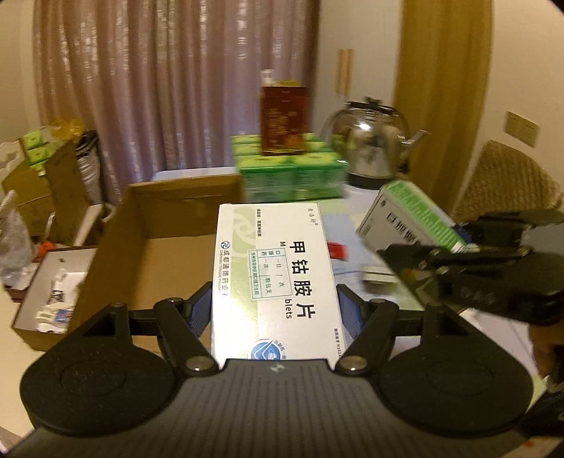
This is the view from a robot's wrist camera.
Q: How far back from the lens is the point at (64, 285)? Reply in plain English.
A: The depth is 65.9 cm.
Q: How far back from the lens is the open cardboard box near (169, 226)? Reply in plain English.
A: The depth is 48.4 cm.
Q: How far back from the lens is the white medicine box near (275, 275)? Reply in plain English.
A: The depth is 14.0 cm.
Q: How far back from the lens is the point at (236, 298)? Reply in plain English.
A: The depth is 13.2 cm.
Q: How far back from the lens is the point at (167, 268)? Reply in plain English.
A: The depth is 43.5 cm.
Q: How far back from the lens is the point at (79, 105)? Reply in plain English.
A: The depth is 116.4 cm.
